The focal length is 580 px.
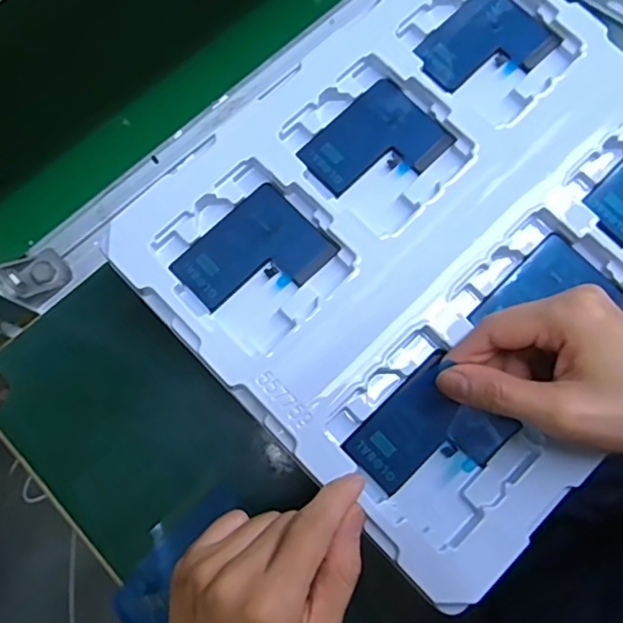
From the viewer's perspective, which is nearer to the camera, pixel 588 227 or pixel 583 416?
pixel 583 416

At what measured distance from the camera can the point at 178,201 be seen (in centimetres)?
33.3

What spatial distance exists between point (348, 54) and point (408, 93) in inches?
1.74

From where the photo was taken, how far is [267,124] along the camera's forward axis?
34.4 centimetres

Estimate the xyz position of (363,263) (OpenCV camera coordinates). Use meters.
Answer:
(0.029, -0.027, 0.328)

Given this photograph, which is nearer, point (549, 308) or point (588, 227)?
point (549, 308)

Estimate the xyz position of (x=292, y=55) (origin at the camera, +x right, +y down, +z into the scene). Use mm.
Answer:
(-14, -192, 434)

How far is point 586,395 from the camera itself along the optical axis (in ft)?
0.841

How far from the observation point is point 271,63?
1.440 ft

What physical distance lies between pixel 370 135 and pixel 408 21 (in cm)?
7.9

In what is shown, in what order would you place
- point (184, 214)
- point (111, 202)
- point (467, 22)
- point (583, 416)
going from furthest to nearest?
point (111, 202)
point (467, 22)
point (184, 214)
point (583, 416)

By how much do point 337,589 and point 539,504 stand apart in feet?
0.383

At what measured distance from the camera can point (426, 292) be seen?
32.5 cm

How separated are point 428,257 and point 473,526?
14.7 cm

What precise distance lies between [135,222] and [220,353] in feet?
0.294

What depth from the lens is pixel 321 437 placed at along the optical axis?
30.7 cm

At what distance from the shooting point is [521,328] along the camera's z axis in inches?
10.83

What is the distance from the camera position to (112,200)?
1.353ft

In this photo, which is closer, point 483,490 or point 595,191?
point 483,490

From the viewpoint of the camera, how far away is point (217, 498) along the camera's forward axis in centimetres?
36.1

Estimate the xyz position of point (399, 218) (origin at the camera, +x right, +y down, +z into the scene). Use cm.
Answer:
(5.1, -5.4, 33.6)

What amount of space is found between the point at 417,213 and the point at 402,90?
0.083m

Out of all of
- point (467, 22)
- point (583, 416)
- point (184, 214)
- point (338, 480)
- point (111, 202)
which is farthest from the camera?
point (111, 202)
